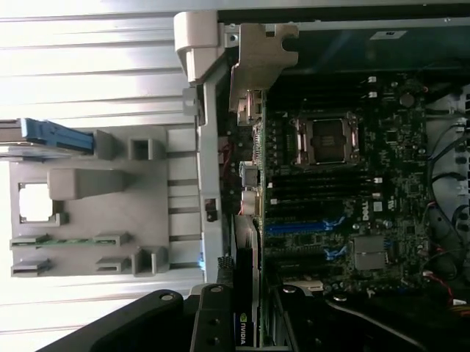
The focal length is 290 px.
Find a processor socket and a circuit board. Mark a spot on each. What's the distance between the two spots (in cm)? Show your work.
Processor socket: at (327, 136), depth ≈ 39.7 cm
Circuit board: at (343, 193), depth ≈ 39.8 cm
Gap across the image ≈ 8.3 cm
Depth gap = 39.8 - 39.7 = 0.1 cm
Total distance = sqrt(gap across the image^2 + depth gap^2) = sqrt(8.3^2 + 0.1^2) = 8.3 cm
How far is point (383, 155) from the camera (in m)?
0.40
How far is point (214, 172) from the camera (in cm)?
24.6
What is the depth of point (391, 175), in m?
0.40
